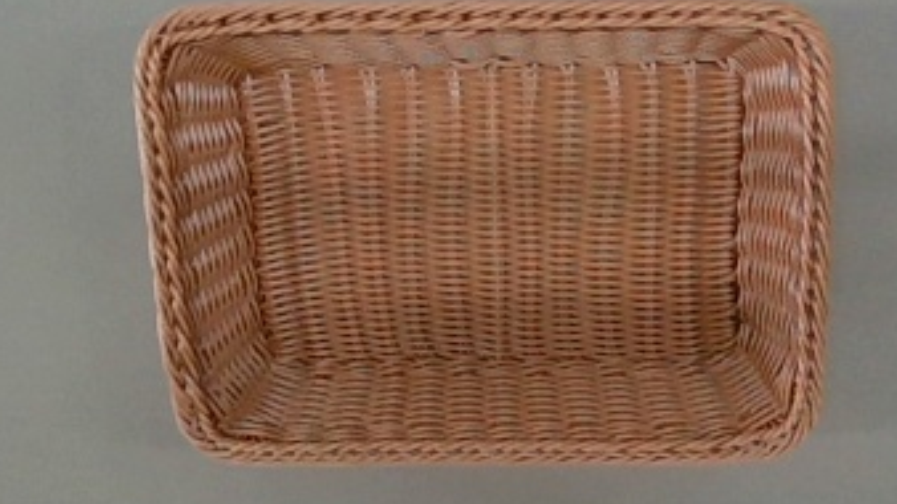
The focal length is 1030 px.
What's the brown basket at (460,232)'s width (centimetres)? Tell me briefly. 24.1 cm wide.
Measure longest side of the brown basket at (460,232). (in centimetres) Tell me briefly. 34.0 cm.
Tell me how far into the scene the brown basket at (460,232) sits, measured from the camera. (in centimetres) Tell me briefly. Estimated at 58.0 cm.
